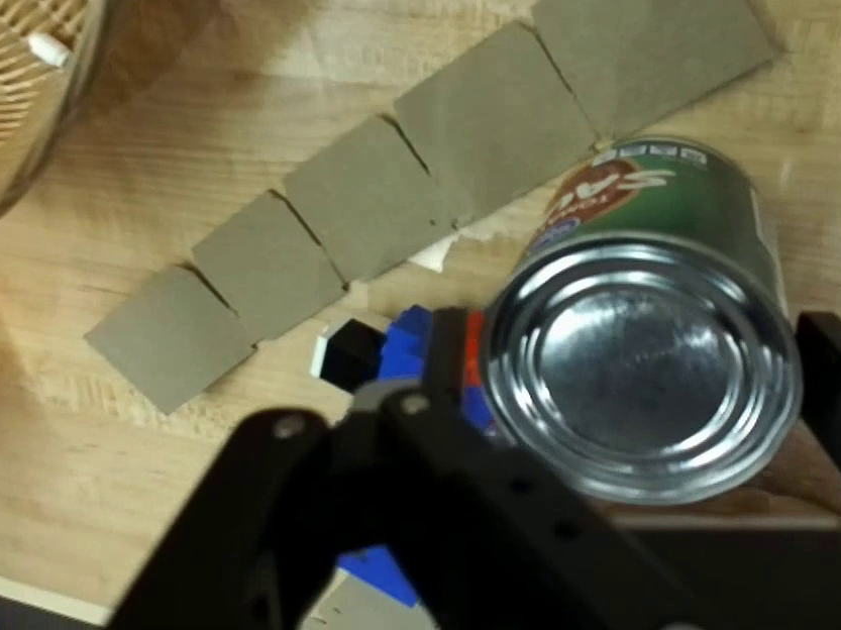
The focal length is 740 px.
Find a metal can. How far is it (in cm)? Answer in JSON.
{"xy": [642, 371], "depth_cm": 15.4}
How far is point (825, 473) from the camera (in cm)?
23.9
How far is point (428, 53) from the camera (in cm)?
21.6
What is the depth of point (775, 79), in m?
0.193
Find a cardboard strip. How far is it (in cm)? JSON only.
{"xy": [651, 32], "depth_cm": 19.2}
